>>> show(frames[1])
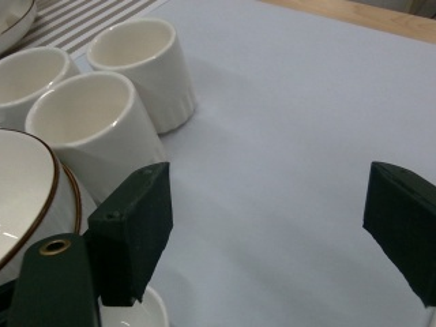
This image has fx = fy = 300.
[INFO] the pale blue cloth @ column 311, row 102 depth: 24.3 centimeters
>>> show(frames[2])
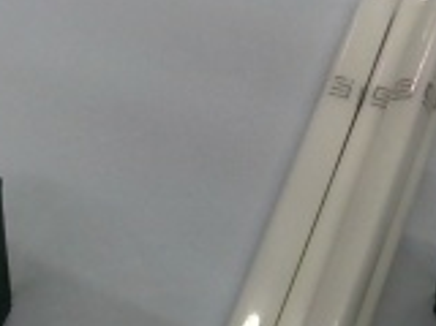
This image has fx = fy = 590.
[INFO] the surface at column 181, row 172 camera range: 11.5 centimeters
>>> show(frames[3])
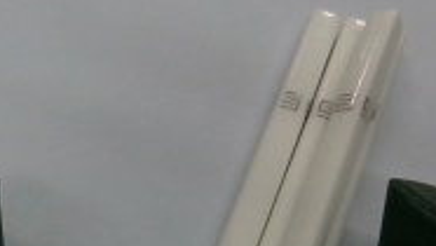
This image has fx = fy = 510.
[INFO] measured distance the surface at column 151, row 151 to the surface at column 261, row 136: 2.5 centimeters
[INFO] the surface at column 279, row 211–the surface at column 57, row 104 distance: 5.9 centimeters
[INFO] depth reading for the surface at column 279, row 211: 10.4 centimeters
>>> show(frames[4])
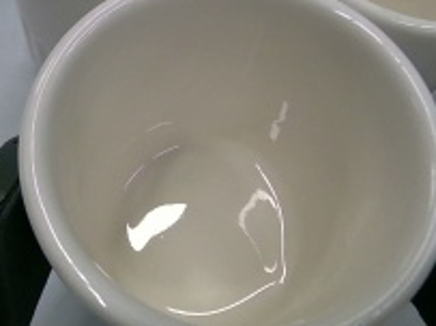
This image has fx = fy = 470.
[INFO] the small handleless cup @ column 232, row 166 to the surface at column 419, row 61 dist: 4.5 centimeters
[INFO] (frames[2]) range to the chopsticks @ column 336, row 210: 10.4 centimeters
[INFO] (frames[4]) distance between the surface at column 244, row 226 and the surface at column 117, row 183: 3.1 centimeters
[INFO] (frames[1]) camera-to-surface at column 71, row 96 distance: 19.8 centimeters
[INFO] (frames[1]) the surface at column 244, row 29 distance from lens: 32.5 centimeters
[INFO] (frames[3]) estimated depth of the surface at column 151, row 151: 11.7 centimeters
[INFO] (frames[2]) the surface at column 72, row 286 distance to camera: 10.2 centimeters
